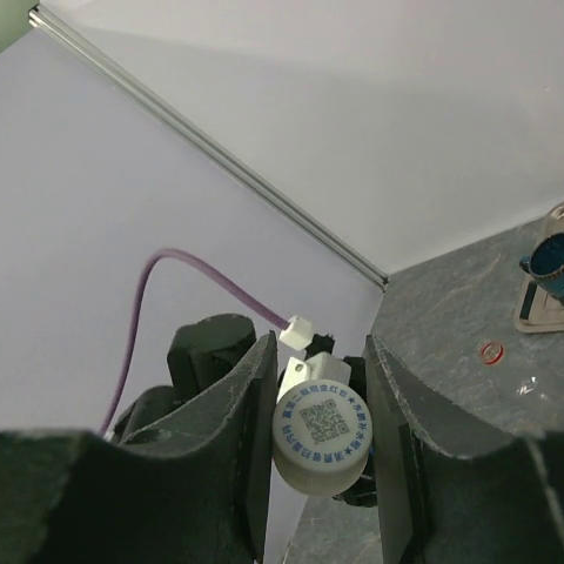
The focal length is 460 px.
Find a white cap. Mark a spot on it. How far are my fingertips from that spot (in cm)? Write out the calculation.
Where the fingertips would meet: at (323, 347), depth ≈ 14.9 cm
White cap: at (322, 429), depth ≈ 11.1 cm
Forward = object depth - fingertip depth = 11.1 - 14.9 = -3.8 cm
Right of the fingertips ≈ 0.0 cm
Down from the fingertips ≈ 1.5 cm
Total distance = sqrt(forward^2 + right^2 + down^2) = sqrt((-3.8)^2 + 0.0^2 + 1.5^2) = 4.1 cm
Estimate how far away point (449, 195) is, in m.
0.901
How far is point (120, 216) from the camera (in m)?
0.901
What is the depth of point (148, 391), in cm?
41.3
